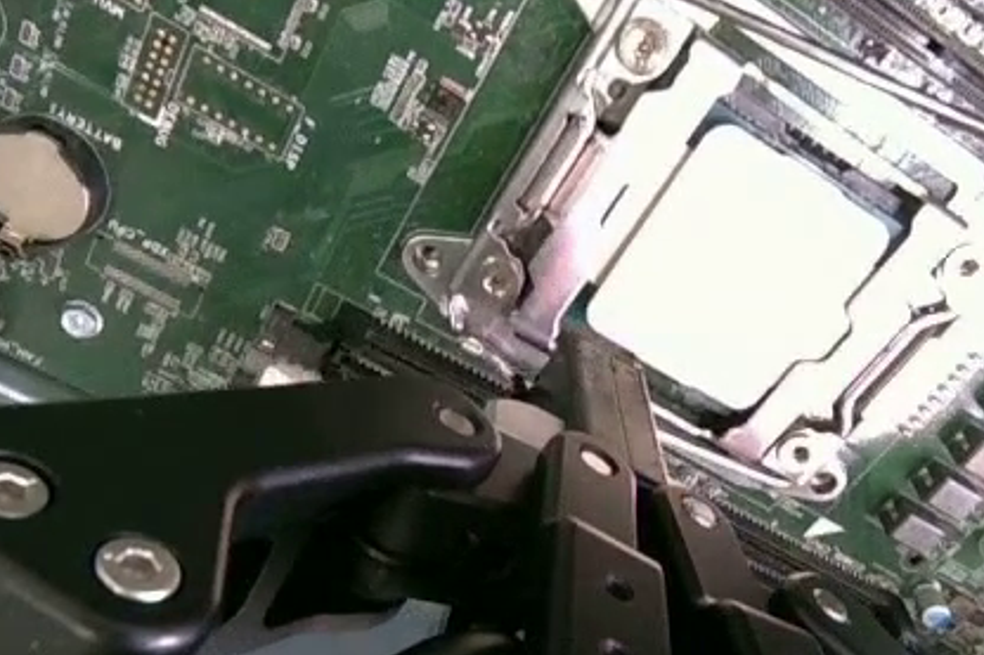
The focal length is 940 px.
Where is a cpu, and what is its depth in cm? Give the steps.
Pixel: (732, 256)
Edges: (675, 379), (815, 168)
Size in pixels = √((815 - 675)² + (379 - 168)²) = 253 px
Physical size ≈ 4.4 cm
Distance = focal length × physical size / size in pixels = 940 × 4.4 / 253 = 16.3 cm
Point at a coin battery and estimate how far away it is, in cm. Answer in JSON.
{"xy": [27, 176], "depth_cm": 16.1}
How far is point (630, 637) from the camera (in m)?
0.086
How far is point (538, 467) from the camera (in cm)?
11.9
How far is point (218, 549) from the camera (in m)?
0.077
